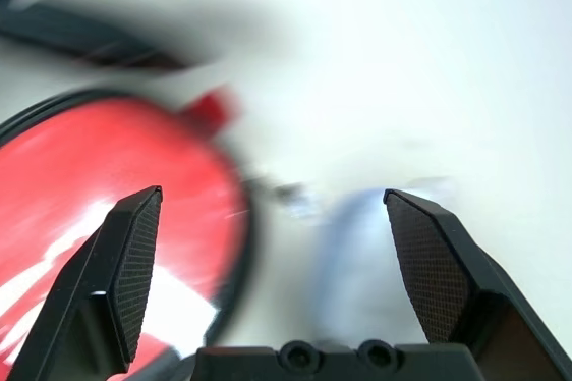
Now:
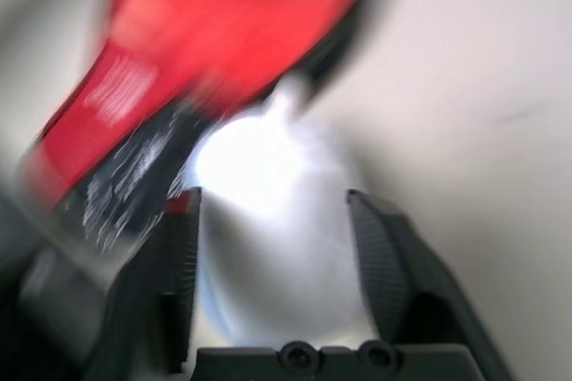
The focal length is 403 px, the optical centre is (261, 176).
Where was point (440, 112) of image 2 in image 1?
out of view
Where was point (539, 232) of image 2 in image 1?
out of view
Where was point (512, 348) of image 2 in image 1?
out of view
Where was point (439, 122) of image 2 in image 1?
out of view
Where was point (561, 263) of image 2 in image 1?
out of view
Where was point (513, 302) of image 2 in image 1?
out of view
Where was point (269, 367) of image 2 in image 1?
on the gripper
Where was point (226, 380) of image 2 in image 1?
on the gripper
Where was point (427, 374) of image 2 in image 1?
on the gripper
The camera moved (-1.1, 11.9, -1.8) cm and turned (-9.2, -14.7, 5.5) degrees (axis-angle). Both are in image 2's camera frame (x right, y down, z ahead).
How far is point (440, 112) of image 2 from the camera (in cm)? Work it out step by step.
Same point in image 1: out of view, so can't triangulate
Estimated depth ≈ 24.9 cm
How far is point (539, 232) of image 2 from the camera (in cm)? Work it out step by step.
Same point in image 1: out of view, so can't triangulate
Estimated depth ≈ 22.8 cm
